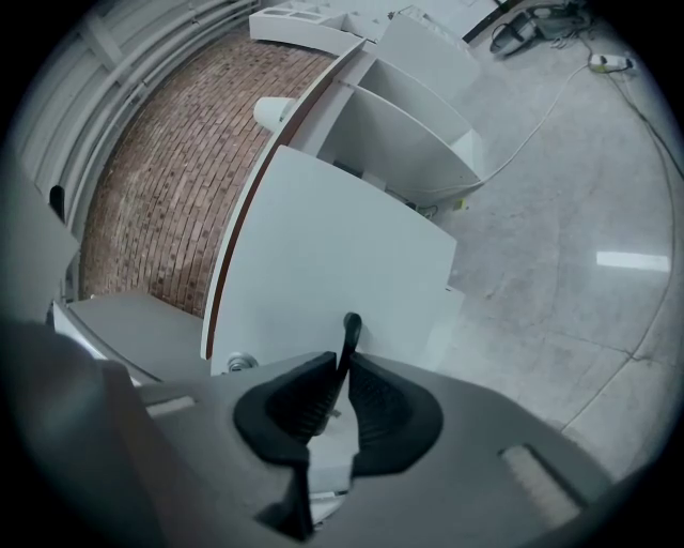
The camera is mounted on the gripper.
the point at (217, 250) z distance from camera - 29.8 inches
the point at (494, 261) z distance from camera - 17.6 inches
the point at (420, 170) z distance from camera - 25.6 inches
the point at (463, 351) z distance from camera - 17.9 inches
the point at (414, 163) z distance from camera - 24.4 inches
